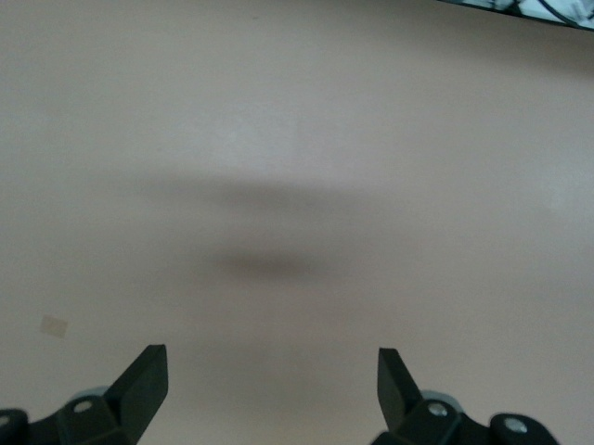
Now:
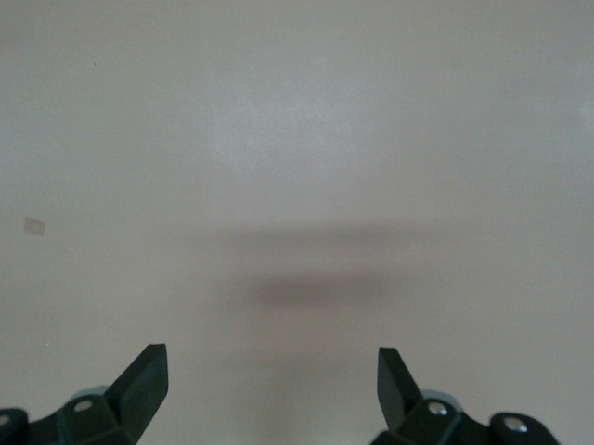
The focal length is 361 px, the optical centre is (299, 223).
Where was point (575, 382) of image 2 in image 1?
out of view
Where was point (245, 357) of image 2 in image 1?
out of view
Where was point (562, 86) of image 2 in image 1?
out of view
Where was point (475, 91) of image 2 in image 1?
[569, 233]
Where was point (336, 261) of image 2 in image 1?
hidden
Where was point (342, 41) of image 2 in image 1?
[446, 164]
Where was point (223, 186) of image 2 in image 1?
[291, 304]
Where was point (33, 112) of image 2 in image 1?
[75, 196]
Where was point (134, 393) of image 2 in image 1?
on the gripper
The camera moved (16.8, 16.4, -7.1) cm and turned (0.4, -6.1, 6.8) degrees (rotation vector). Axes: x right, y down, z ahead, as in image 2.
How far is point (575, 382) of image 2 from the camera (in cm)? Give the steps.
Same point in image 1: out of view, so can't triangulate
Estimated depth ≈ 59.2 cm
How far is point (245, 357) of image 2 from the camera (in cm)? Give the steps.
Same point in image 1: out of view, so can't triangulate
Estimated depth ≈ 58.3 cm
